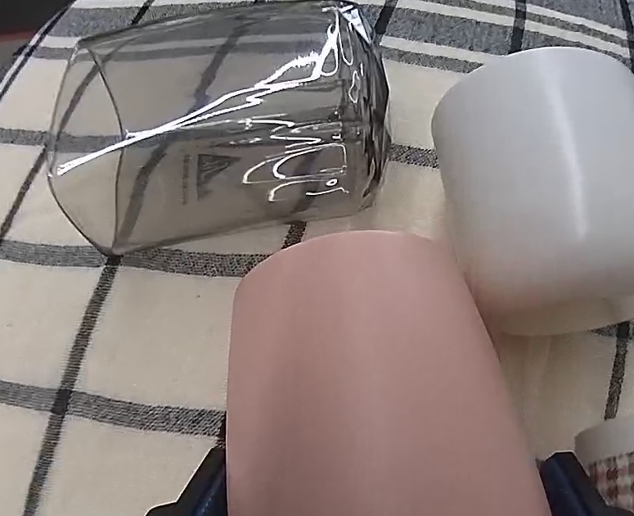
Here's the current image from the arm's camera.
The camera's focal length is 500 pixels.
What's the z-distance of pixel x=188, y=221 from the camera? I need it in cm. Reply in plain English. -> Pixel x=188, y=221 sits about 15.9 centimetres away.
Pixel x=287, y=493 vs pixel x=29, y=41: is the first one farther from the camera? -> no
What's the camera depth reading for pixel x=600, y=373? I need it in cm. Reply in plain English. -> 14.3 centimetres or so.
Estimate the camera's range to pixel x=397, y=295. I need it in cm. Reply in plain English. -> 9.6 centimetres or so.
Could you estimate how far pixel x=144, y=249 is from the camera? I need it in cm. Reply in plain English. -> Its depth is about 16.9 centimetres.
